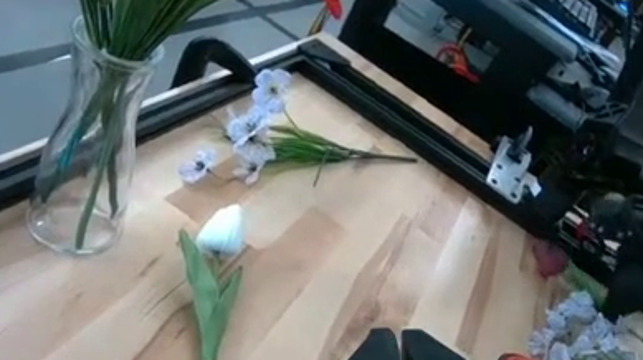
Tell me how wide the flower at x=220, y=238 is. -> 3 cm
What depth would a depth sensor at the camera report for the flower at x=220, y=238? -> 38 cm
